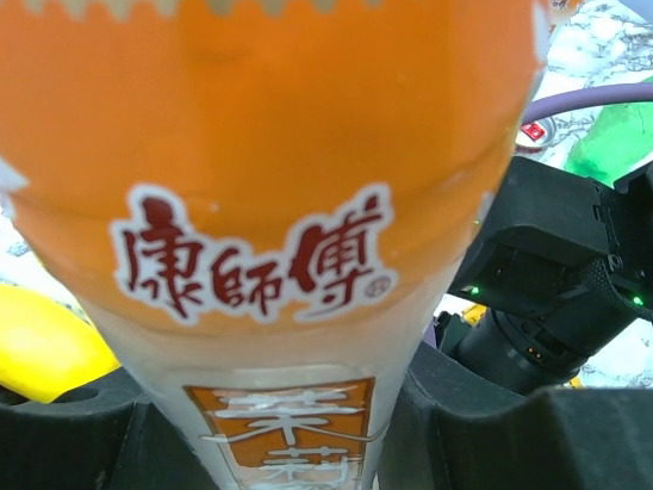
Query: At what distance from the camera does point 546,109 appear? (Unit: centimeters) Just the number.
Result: 16.5
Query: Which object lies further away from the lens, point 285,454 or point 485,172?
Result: point 285,454
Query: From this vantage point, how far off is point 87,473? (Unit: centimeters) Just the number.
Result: 5.2
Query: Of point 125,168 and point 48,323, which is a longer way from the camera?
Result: point 48,323
